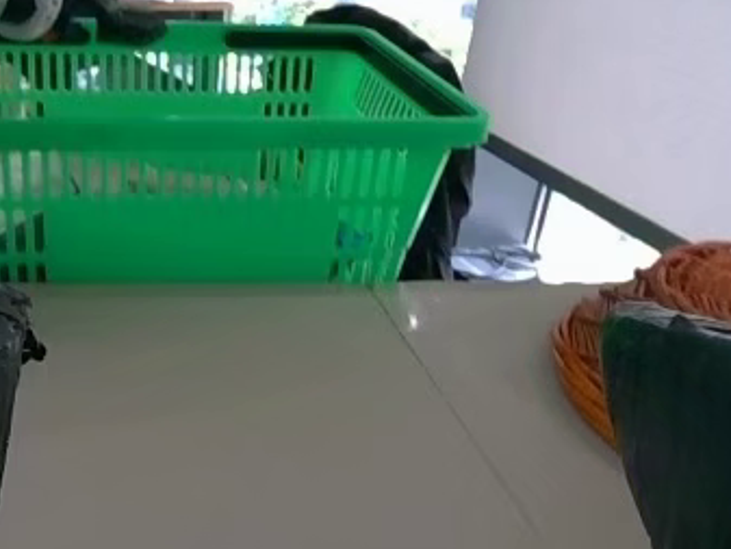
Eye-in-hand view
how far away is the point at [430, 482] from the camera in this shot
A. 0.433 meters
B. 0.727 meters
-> A
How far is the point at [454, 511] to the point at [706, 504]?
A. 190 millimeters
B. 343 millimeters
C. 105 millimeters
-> B
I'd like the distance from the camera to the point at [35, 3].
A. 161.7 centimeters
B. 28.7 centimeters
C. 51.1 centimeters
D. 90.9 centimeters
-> C
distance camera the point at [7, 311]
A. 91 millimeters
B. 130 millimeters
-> A
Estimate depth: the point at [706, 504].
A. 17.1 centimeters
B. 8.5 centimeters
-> B
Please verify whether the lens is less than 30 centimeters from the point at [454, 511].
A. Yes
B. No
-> B
